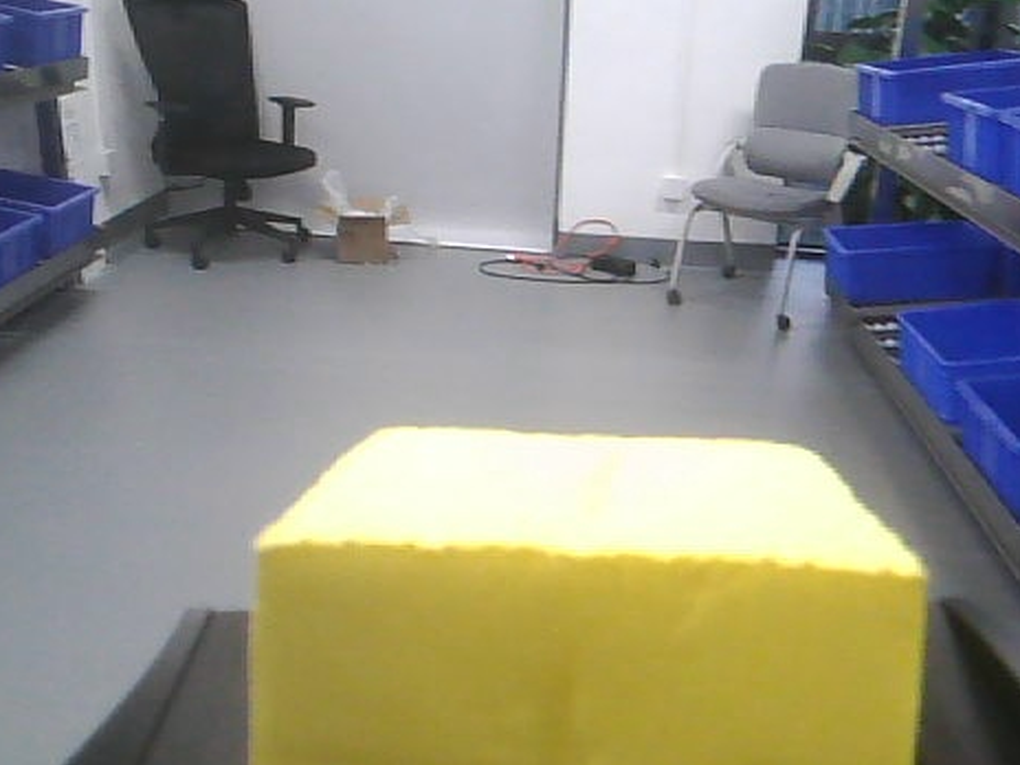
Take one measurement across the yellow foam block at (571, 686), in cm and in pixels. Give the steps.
Physical span ≈ 4.8 cm
Endpoints: (253, 686), (917, 686)
Span in pixels = 917 − 253 = 664 px
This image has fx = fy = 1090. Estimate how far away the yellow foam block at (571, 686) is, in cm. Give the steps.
Distance from the camera = focal length × physical span ÷ span in pixels = 1090 × 4.8 ÷ 664 = 7.9 cm
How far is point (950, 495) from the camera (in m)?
2.440
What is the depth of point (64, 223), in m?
3.002
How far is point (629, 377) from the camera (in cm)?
300.8
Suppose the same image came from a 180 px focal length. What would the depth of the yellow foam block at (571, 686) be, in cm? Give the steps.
Distance from the camera = focal length × physical span ÷ span in pixels = 180 × 4.8 ÷ 664 = 1.3 cm
